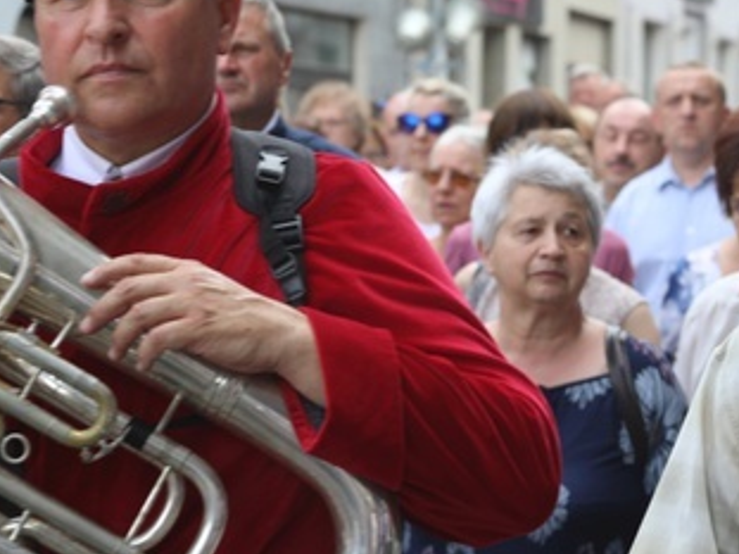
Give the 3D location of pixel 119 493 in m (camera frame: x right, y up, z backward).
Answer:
(-0.32, -0.28, -3.68)

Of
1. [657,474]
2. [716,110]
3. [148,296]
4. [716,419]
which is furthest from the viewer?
[716,110]

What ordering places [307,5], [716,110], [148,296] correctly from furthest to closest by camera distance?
[307,5], [716,110], [148,296]

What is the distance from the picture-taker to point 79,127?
3719 mm

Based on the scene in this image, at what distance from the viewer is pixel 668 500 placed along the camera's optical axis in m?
4.21

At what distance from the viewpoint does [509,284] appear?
6606 millimetres

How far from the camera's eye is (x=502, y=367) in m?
3.78

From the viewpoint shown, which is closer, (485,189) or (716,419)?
(716,419)

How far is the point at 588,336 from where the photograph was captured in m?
6.48

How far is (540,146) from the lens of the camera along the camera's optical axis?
7159 mm

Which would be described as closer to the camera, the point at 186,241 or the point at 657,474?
the point at 186,241

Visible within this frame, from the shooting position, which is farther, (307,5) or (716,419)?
(307,5)

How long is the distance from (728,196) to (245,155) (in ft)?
12.9

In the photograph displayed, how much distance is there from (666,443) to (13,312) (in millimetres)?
2919

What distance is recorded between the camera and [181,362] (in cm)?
349

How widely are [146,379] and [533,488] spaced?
552mm

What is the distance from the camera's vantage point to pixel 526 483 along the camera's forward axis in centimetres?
370

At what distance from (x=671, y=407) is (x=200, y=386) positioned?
2.92 meters

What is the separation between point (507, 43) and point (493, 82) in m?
0.39

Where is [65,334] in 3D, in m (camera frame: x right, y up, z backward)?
(-0.37, -0.07, -3.51)

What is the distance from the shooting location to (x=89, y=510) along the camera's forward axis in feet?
12.1

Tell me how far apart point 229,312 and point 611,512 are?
9.08 ft

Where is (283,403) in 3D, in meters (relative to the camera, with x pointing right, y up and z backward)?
(-0.11, -0.16, -3.54)
